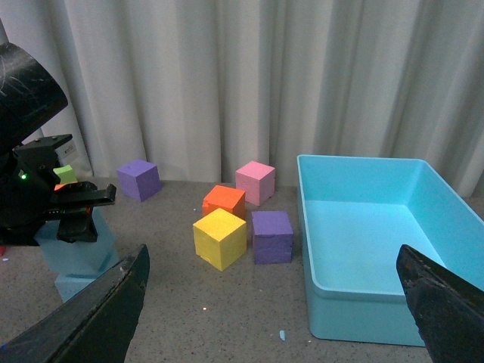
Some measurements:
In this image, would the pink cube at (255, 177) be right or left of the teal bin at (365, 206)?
left
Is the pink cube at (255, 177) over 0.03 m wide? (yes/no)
Yes.
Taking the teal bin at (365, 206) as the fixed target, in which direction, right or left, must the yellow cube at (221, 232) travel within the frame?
right
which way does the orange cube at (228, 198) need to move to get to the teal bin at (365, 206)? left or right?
right
